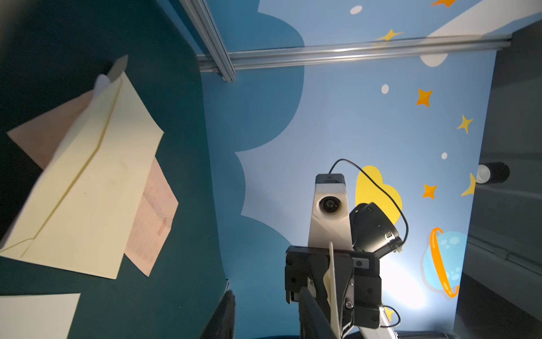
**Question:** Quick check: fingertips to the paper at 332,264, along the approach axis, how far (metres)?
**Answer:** 0.067

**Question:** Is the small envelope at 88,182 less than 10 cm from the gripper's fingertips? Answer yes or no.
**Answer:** no

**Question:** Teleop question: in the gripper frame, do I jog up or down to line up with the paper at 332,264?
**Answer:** down

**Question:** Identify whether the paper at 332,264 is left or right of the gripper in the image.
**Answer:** right

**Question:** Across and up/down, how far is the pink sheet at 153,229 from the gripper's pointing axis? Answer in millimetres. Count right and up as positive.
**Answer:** (-173, -99)

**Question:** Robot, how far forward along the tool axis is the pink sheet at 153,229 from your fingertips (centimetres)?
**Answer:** 16.4

